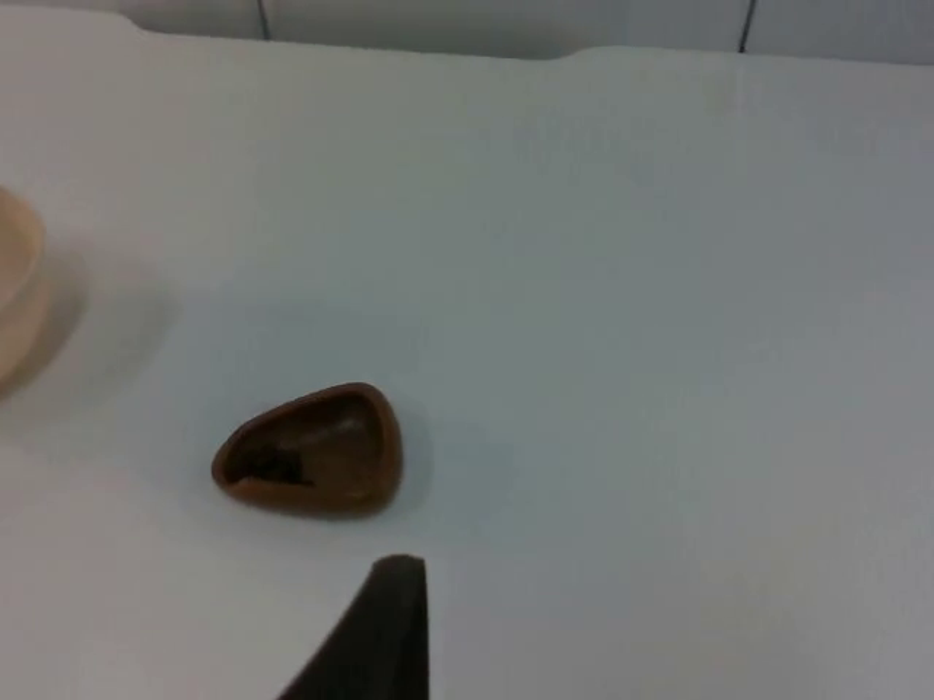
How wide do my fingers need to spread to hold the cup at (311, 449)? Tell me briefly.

9.4 centimetres, roughly.

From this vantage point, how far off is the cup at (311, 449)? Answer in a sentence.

The depth is 46.8 centimetres.

